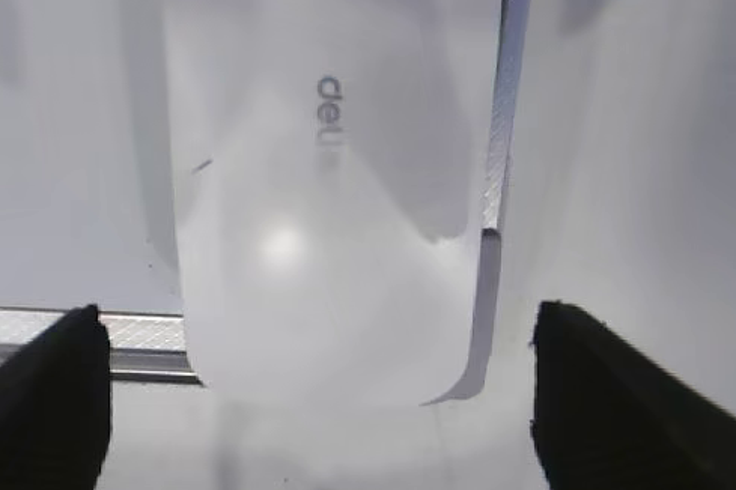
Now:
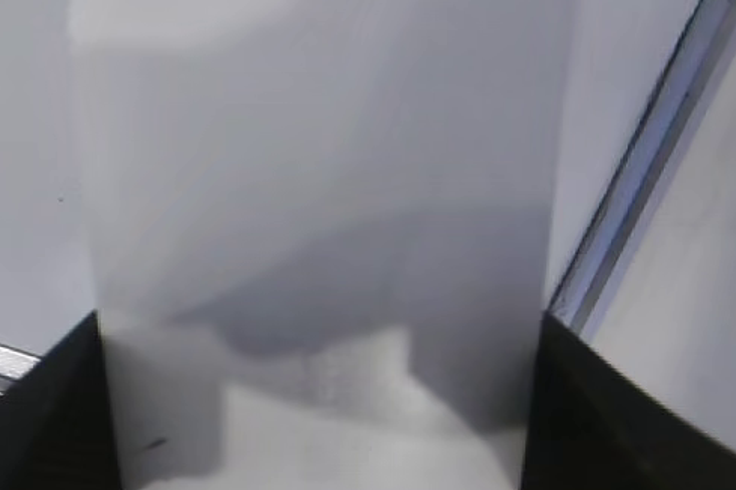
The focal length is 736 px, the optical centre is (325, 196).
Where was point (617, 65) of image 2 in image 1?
out of view
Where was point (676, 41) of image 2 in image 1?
out of view
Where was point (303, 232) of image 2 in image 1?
out of view
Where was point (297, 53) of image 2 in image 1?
out of view
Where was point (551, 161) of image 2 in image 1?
out of view
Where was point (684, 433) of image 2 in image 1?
on the gripper
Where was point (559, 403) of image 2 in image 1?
on the gripper
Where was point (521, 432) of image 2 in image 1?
on the gripper
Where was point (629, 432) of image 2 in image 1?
on the gripper
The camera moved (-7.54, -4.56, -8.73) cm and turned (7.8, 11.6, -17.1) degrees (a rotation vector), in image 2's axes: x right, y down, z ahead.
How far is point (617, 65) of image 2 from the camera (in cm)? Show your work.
Match in image 1: out of view, so can't triangulate
Estimated depth ≈ 24.1 cm
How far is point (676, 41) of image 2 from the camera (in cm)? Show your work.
Match in image 1: out of view, so can't triangulate
Estimated depth ≈ 24.2 cm
